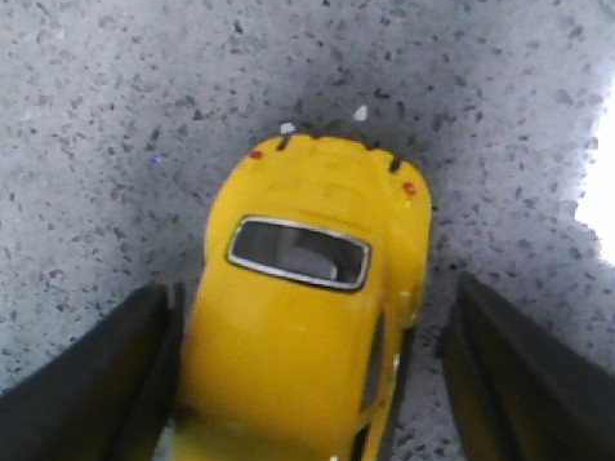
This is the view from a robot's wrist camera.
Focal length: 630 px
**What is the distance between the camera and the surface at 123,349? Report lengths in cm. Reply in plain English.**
I'd say 9.3 centimetres.

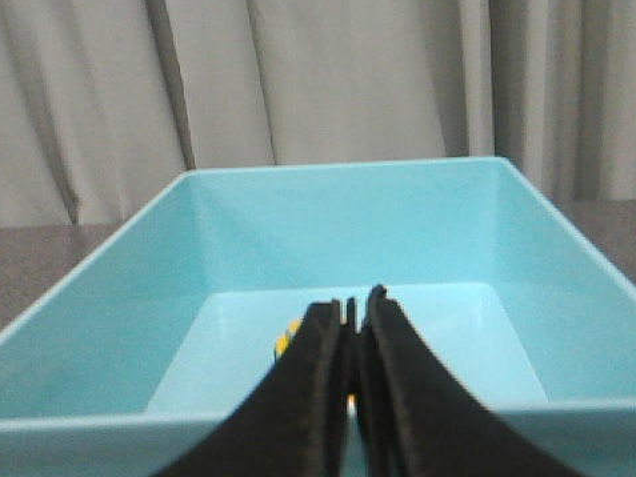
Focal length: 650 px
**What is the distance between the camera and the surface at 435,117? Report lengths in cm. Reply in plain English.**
I'd say 67.8 centimetres.

